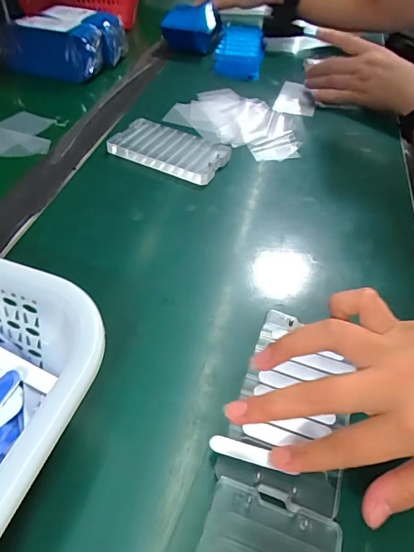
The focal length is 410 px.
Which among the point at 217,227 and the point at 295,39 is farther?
the point at 295,39

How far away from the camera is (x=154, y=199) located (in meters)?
0.397

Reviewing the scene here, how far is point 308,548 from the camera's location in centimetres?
20.6

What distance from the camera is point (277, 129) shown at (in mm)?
504

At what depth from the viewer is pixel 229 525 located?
211mm

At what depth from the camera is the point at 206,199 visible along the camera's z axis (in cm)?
41.3

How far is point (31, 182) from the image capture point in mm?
406

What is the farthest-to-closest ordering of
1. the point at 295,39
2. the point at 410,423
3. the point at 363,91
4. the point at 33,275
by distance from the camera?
the point at 295,39, the point at 363,91, the point at 33,275, the point at 410,423

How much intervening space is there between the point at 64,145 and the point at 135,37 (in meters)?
0.440

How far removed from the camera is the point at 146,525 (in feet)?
0.730

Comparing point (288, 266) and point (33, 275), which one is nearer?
point (33, 275)

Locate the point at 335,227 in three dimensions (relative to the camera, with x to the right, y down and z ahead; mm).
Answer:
(124, -47, 395)

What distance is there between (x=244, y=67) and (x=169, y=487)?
57.2cm

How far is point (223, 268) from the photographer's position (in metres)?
0.348

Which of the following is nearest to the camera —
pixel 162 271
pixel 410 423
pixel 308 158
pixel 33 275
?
pixel 410 423

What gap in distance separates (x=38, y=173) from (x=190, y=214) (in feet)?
0.542

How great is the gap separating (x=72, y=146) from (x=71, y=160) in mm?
26

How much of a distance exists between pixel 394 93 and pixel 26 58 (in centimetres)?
49.8

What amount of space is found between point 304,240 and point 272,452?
0.203m

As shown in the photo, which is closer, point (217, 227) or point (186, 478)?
point (186, 478)

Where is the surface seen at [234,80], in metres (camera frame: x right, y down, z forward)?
(0.039, -0.285, 0.599)

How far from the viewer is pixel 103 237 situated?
0.356 meters

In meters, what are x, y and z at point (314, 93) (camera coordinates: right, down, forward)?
(0.150, -0.254, 0.573)
